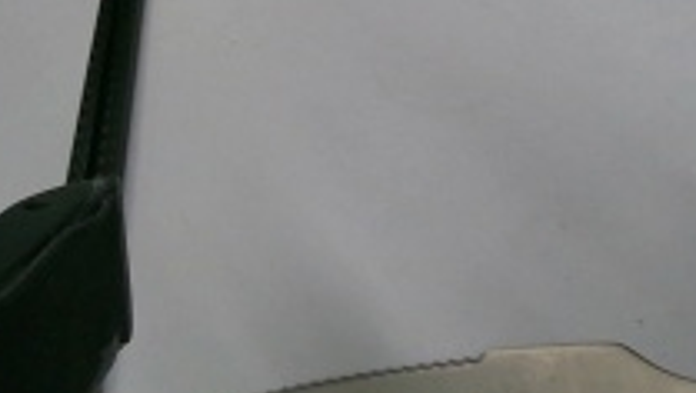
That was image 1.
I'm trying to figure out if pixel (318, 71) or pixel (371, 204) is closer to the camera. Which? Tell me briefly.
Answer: That would be pixel (371, 204).
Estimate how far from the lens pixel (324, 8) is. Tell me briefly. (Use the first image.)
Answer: 20.0 centimeters.
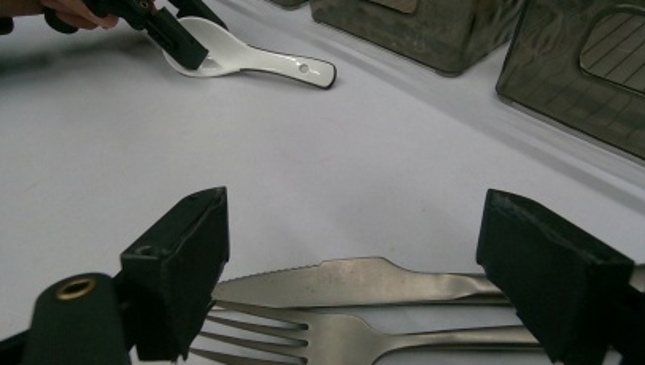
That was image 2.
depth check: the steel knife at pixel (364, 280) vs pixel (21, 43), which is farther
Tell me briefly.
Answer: It would be pixel (21, 43).
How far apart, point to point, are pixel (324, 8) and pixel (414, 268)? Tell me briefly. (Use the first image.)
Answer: That's roughly 8.5 centimeters.
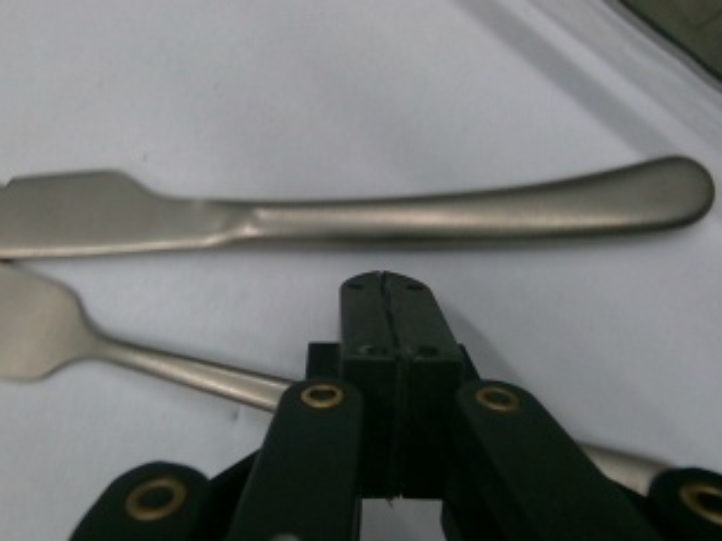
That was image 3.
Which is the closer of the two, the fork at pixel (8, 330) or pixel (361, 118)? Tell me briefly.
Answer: Pretty sure it's the fork at pixel (8, 330).
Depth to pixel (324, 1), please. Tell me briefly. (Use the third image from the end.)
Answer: I'd say 20.2 centimeters.
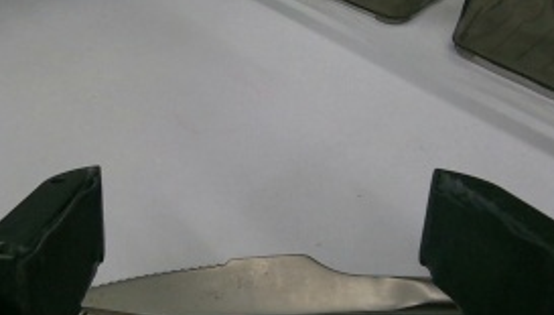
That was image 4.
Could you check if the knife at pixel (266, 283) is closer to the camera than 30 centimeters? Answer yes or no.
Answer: yes
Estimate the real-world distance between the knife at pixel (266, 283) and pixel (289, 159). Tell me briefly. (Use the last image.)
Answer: 5.3 centimeters or so.
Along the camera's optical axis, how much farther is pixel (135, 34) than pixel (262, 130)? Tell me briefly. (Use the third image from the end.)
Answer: My estimate is 11.5 centimeters.
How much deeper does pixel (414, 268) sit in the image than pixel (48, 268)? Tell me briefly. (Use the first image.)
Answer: by 8.0 centimeters
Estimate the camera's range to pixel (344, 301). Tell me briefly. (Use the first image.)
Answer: It's roughly 15.2 centimeters from the lens.
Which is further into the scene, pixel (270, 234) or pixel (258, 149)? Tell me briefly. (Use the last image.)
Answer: Pixel (258, 149), I'd say.
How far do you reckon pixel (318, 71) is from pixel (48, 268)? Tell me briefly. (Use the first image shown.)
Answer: ~12.4 centimeters
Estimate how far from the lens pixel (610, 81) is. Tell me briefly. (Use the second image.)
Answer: 15.7 centimeters or so.
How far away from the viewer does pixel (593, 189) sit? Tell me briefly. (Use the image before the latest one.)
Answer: The depth is 12.1 centimeters.
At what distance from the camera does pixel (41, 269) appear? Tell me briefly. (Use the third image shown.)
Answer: About 11.0 centimeters from the camera.
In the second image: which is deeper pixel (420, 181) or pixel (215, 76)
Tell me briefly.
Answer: It would be pixel (215, 76).
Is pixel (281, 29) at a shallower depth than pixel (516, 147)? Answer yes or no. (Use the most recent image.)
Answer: no
